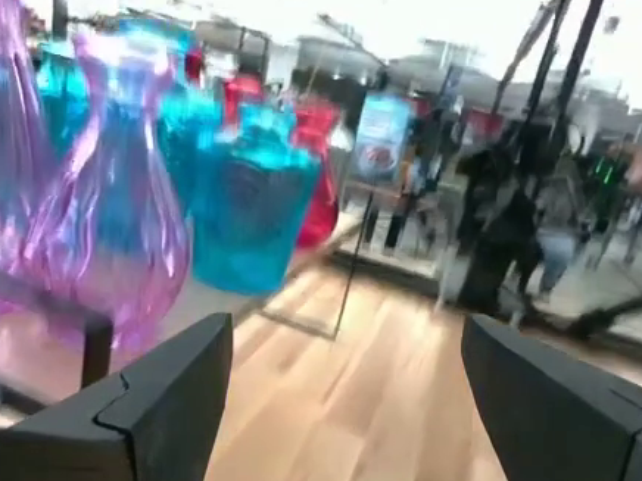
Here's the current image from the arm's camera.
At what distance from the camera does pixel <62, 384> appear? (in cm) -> 15.6
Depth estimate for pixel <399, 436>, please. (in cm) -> 40.5
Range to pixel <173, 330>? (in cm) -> 20.7
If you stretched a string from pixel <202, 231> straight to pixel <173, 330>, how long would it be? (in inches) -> 2.7
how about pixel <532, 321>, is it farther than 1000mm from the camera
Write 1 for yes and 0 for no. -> 0
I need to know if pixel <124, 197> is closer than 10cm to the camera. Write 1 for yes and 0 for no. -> 0
